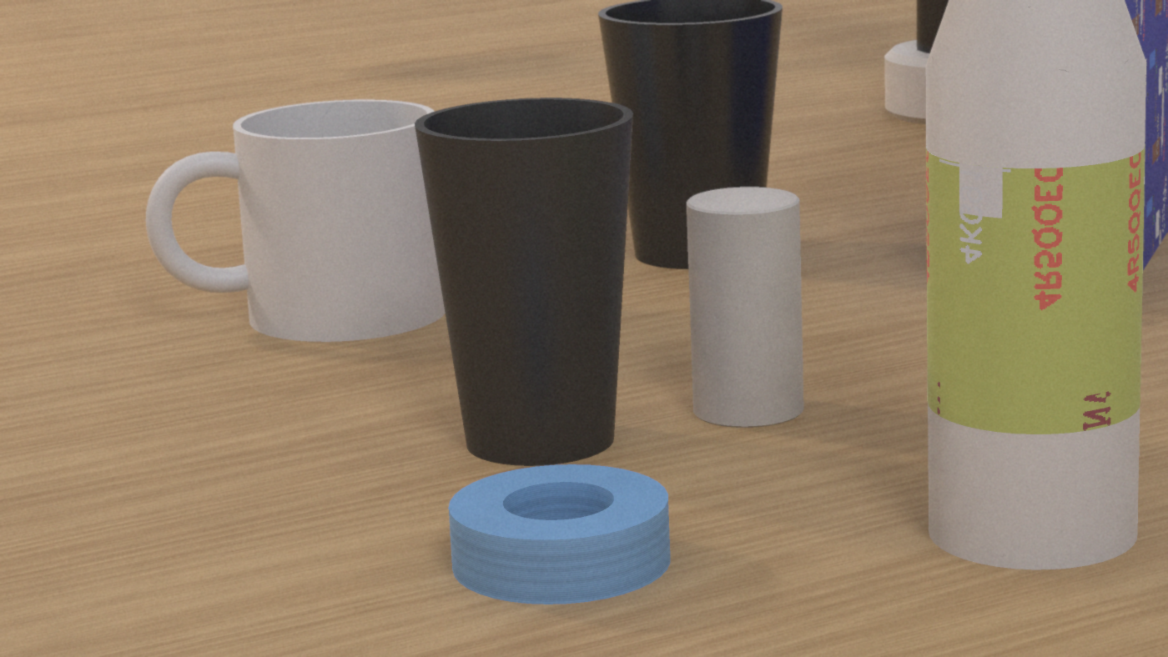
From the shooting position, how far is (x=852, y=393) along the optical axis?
2.819 feet

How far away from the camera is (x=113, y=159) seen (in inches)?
51.36

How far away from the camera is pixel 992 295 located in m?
0.677

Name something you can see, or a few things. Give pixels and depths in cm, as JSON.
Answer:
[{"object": "mug", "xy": [319, 221], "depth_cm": 93.7}]

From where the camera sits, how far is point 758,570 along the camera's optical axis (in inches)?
27.69

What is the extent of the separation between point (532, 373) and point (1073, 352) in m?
0.186

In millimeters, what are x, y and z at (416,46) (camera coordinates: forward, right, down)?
(1617, -109, -184)

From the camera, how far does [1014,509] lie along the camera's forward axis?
0.691 metres

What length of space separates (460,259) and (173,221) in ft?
1.338

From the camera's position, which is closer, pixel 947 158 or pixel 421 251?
pixel 947 158

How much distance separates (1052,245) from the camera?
0.669m

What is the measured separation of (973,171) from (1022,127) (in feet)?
0.062

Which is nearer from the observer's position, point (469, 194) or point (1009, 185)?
point (1009, 185)

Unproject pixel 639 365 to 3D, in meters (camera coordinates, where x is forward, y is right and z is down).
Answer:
(0.902, 0.020, 0.014)

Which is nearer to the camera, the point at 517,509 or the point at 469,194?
the point at 517,509

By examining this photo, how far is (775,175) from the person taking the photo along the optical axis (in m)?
1.198

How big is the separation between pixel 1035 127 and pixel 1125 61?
31mm

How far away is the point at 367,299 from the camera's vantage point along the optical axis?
94.8 centimetres
